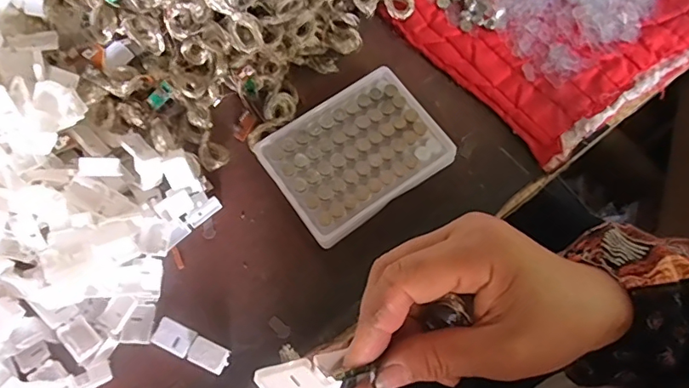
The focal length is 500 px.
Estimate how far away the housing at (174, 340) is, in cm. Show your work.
Edges: (156, 328), (190, 346)
Real size ~ 2.7 cm
Apparent size = sqrt((190 - 156)**2 + (346 - 328)**2) = 38 px
Depth = focal length * real size / apparent size = 500 * 2.7 / 38 = 35.5 cm
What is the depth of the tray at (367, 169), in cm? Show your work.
Edges: (287, 200), (422, 106)
Real size ~ 13.1 cm
Apparent size = sqrt((422 - 287)**2 + (200 - 106)**2) = 165 px
Depth = focal length * real size / apparent size = 500 * 13.1 / 165 = 39.7 cm
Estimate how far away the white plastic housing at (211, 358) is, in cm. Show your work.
Edges: (190, 346), (228, 365)
Real size ~ 2.9 cm
Apparent size = sqrt((228 - 190)**2 + (365 - 346)**2) = 42 px
Depth = focal length * real size / apparent size = 500 * 2.9 / 42 = 34.5 cm
